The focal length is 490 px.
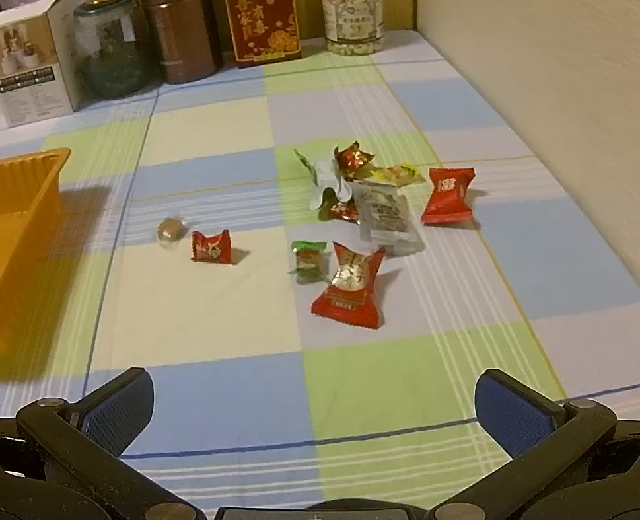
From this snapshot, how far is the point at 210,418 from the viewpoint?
1.069ft

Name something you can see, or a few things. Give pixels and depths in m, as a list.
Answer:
- checked desk (237, 379): 0.348 m

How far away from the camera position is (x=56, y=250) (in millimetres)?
475

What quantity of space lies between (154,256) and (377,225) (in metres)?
0.210

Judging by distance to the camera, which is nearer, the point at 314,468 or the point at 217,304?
the point at 314,468

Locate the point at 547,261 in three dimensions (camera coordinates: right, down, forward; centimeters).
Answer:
(20.2, 0.2, 40.5)

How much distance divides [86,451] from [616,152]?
0.456 m

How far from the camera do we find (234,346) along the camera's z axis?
37.1cm

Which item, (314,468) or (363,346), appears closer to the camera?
(314,468)

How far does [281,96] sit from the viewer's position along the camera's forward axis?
673 millimetres

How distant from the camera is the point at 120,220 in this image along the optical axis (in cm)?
50.1

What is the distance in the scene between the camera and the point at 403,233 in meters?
0.422

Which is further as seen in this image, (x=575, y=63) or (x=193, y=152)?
(x=193, y=152)

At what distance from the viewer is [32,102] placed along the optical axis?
68.4 cm

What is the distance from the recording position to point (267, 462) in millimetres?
300

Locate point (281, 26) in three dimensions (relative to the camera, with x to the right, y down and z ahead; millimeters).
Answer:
(-61, -370, 721)

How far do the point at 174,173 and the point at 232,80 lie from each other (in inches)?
9.93

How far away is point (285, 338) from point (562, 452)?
31.0 cm
